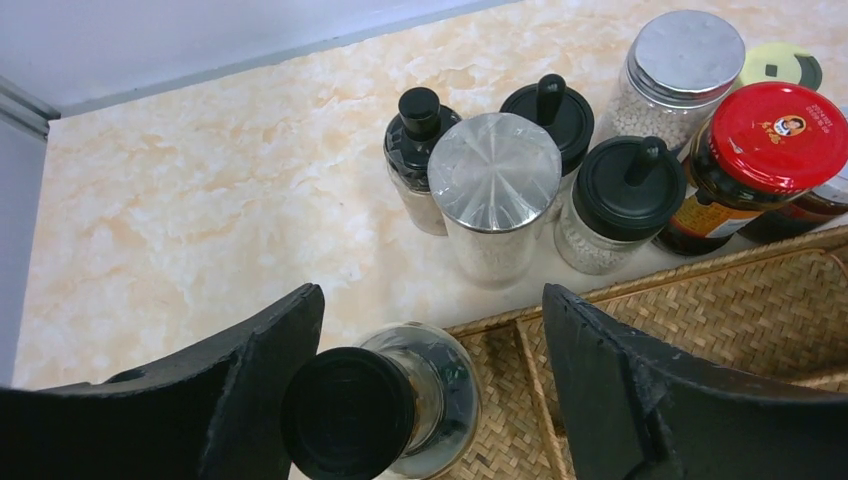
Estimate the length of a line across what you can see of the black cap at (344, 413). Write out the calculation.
Actual size ≈ 3.1 cm
Endpoints: (281, 413), (414, 413)
Size in the image = 414 - 281 = 133 px
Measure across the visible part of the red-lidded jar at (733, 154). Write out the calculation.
Actual size ≈ 6.2 cm
Endpoints: (711, 118), (769, 210)
Size in the image = √((769 - 711)² + (210 - 118)²) = 109 px
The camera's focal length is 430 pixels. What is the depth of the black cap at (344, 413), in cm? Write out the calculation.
Distance from the camera = focal length × actual size / size in the image = 430 × 3.1 / 133 = 10.0 cm
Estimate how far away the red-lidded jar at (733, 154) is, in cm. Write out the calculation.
Distance from the camera = focal length × actual size / size in the image = 430 × 6.2 / 109 = 24.5 cm
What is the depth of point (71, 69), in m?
0.471
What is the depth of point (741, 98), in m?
0.237
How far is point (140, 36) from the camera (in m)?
0.448
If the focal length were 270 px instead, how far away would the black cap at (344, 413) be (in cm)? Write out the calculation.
Distance from the camera = focal length × actual size / size in the image = 270 × 3.1 / 133 = 6.3 cm
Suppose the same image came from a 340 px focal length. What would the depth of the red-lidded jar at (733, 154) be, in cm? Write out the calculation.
Distance from the camera = focal length × actual size / size in the image = 340 × 6.2 / 109 = 19.3 cm
